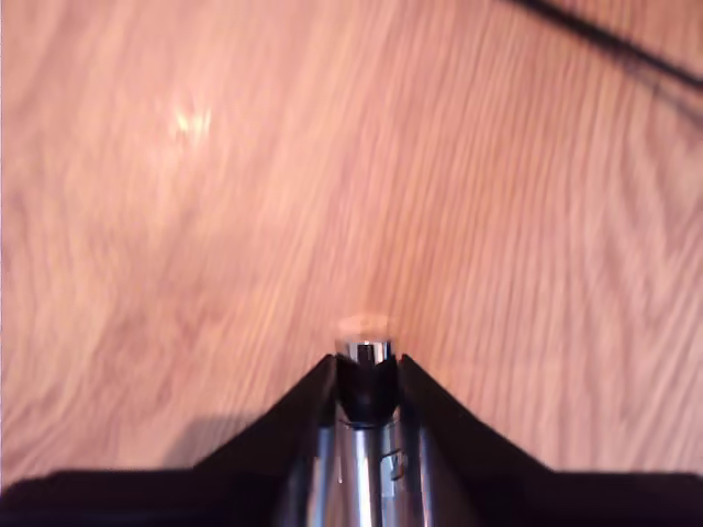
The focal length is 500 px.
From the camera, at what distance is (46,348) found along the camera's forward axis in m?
0.13

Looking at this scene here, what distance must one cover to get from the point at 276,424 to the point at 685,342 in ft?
0.49

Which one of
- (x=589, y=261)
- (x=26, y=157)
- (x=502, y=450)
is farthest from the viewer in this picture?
(x=589, y=261)

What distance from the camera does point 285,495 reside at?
0.08 meters

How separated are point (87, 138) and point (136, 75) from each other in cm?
2.2

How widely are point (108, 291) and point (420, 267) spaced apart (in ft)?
0.29

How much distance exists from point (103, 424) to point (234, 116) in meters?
0.09

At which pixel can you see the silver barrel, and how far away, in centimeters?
[359, 473], 12.5 centimeters

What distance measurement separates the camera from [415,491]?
0.11m

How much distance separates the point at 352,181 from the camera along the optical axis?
0.489 feet

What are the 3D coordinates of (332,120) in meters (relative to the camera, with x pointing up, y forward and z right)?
(0.043, 0.148, -0.008)

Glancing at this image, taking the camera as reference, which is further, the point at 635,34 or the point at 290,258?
the point at 635,34

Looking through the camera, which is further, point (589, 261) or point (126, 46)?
point (589, 261)

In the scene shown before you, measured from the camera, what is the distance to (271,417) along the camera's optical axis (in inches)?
3.77

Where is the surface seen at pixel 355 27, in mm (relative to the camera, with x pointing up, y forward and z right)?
(71, 150, -1)

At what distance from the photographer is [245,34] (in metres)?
0.14

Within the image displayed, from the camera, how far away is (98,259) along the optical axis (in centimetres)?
13.5

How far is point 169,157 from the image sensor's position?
0.14 m
